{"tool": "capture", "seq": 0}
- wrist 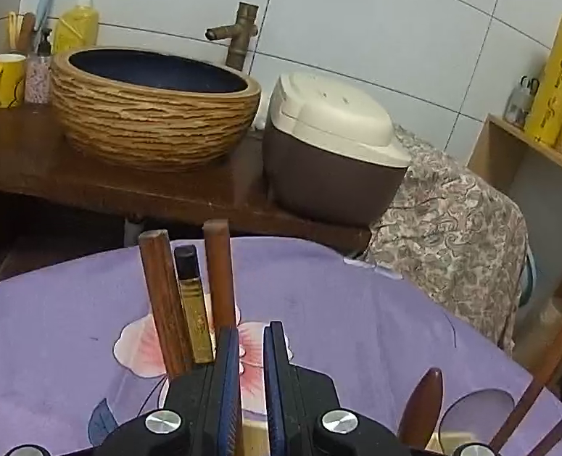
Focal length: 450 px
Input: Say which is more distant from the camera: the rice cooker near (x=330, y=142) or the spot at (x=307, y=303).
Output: the rice cooker near (x=330, y=142)
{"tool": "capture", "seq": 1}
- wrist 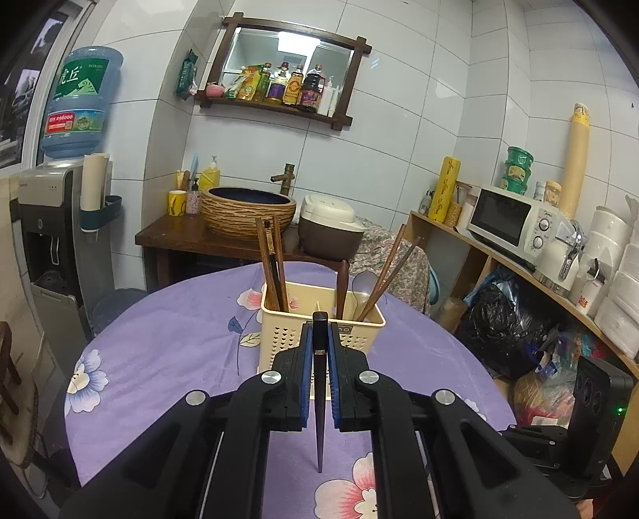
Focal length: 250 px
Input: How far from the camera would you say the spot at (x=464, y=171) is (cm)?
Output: 116.5 centimeters
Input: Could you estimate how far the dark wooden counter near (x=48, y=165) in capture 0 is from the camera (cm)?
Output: 62.4 centimeters
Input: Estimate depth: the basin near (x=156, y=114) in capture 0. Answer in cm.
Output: 61.5 centimeters
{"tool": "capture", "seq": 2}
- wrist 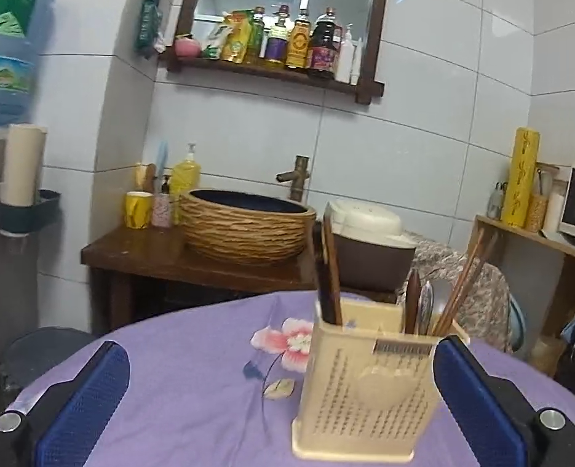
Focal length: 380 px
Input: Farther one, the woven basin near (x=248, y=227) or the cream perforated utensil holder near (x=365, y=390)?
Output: the woven basin
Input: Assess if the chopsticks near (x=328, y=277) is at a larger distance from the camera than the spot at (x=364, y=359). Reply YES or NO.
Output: YES
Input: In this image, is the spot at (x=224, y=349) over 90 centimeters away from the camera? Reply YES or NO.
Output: NO
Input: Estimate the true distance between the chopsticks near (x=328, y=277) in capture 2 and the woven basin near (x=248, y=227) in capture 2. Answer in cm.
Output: 54.4 centimeters
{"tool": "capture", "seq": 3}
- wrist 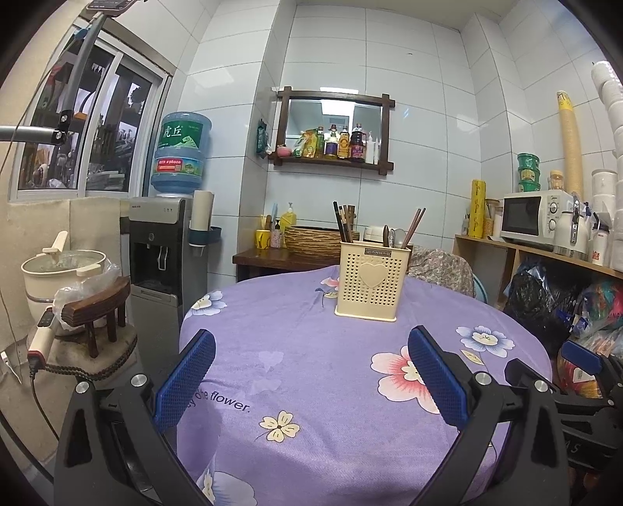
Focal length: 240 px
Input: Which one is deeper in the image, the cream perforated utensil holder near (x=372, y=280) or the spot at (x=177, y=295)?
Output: the spot at (x=177, y=295)
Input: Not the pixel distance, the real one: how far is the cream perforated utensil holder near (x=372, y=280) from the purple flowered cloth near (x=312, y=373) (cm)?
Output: 24.1 centimeters
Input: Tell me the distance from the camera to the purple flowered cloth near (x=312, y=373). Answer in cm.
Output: 28.9 centimeters
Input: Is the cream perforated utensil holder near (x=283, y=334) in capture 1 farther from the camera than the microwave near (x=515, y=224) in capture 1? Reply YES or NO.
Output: NO
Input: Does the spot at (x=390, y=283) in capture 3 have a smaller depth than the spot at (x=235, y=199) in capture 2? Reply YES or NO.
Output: YES
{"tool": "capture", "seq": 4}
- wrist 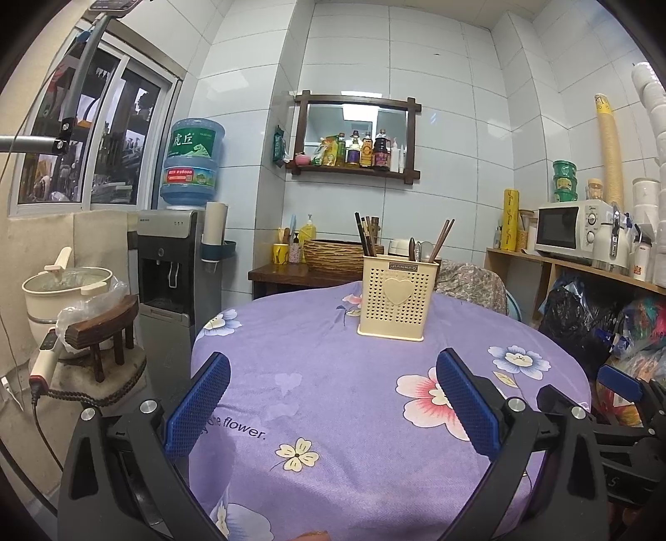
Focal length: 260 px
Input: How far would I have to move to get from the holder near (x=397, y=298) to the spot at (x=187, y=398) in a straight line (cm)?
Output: 42.9 centimeters
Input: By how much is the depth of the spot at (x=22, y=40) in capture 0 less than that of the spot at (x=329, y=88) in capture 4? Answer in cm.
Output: 49.1 centimeters
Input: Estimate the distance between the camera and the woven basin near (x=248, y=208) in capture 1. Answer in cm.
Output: 76.3 centimeters
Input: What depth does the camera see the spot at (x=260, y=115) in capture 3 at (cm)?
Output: 113.6 centimeters
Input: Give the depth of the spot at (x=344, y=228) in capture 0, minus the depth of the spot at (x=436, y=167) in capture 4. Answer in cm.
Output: -63.8 centimeters
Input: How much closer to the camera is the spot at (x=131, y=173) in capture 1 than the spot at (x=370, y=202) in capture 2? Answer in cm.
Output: 71.2 centimeters
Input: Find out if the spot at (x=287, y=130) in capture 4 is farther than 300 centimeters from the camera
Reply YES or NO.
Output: NO
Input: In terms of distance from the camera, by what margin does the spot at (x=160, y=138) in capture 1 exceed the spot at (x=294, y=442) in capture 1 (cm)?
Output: 43.6 centimeters
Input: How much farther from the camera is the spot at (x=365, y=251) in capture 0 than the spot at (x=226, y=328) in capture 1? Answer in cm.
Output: 33.6 centimeters
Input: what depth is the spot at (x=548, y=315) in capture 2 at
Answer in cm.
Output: 108.5 centimeters
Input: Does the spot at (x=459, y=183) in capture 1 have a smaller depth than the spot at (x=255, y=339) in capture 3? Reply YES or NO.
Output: NO
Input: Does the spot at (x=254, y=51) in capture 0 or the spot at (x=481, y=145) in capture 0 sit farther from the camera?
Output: the spot at (x=481, y=145) in capture 0
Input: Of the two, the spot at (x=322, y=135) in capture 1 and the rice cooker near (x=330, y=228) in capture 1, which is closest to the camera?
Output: the rice cooker near (x=330, y=228) in capture 1
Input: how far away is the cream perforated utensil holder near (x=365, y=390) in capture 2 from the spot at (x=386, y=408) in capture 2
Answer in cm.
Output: 3.3 centimeters
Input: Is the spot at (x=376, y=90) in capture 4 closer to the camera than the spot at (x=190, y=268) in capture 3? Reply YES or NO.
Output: NO
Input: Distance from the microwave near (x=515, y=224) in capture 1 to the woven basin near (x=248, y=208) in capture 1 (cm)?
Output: 103.5 centimeters
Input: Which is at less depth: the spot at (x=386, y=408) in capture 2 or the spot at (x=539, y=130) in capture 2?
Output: the spot at (x=386, y=408) in capture 2
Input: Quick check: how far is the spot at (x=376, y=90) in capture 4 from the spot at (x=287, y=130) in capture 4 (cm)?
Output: 63.3 centimeters
